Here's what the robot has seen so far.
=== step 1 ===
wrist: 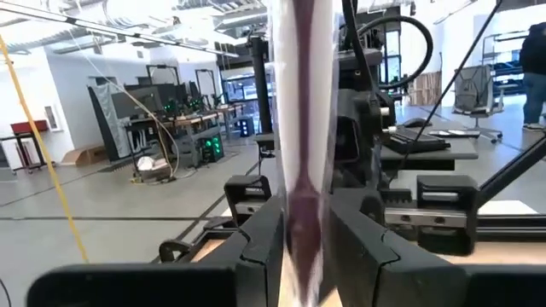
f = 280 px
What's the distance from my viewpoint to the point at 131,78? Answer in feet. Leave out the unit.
17.9
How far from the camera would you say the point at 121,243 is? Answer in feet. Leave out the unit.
8.0
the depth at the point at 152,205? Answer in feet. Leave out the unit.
10.4
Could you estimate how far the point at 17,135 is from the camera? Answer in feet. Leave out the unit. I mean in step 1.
17.2
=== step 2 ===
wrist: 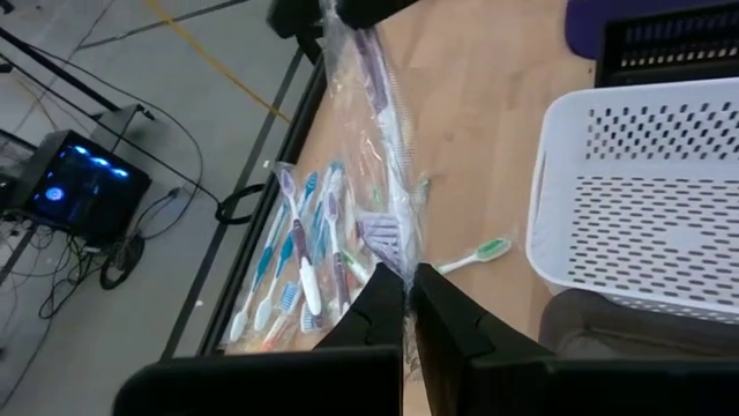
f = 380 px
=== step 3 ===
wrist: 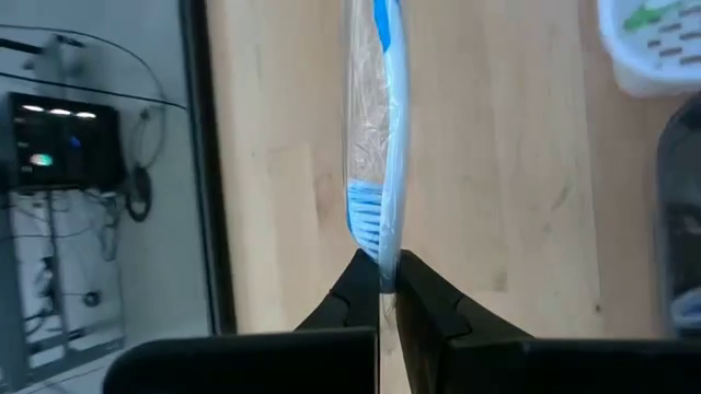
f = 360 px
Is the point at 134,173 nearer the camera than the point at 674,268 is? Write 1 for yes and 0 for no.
0
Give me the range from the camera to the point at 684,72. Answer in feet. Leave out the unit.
0.3
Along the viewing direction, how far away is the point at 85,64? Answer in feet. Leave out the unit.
7.3
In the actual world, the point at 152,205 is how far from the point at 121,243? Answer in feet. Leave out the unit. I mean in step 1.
2.5
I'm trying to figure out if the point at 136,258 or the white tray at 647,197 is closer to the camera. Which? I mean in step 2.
white tray at 647,197
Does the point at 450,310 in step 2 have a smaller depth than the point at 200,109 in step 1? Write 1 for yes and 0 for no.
1
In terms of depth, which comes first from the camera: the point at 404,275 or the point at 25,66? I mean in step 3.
point at 404,275
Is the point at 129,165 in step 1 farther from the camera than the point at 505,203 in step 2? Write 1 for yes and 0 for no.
1
